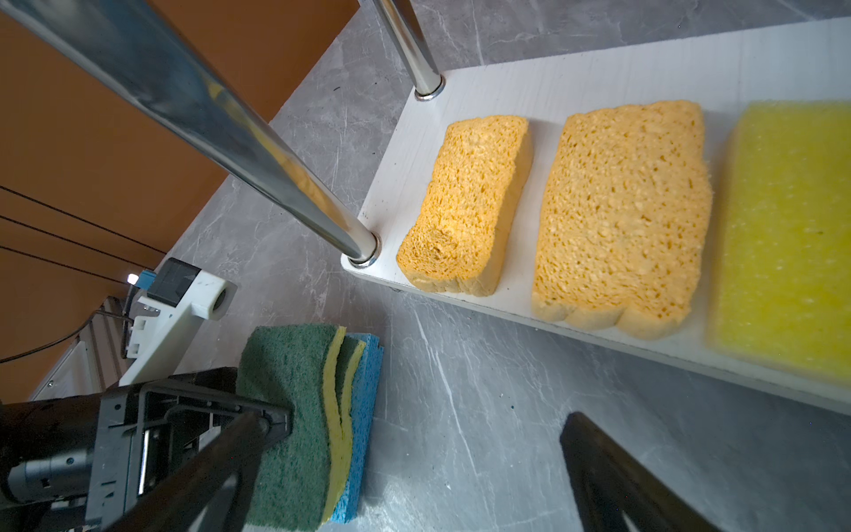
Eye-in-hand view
<question>In the unaltered camera image, is the chrome post at pixel column 116, row 37 to the right or left of the gripper?
1. left
2. right</question>
<answer>1</answer>
<question>After img = np.fliplr(img), which side of the chrome post at pixel column 116, row 37 is the light blue sponge at pixel column 364, row 385 on, left or right?
1. left
2. right</question>
<answer>1</answer>
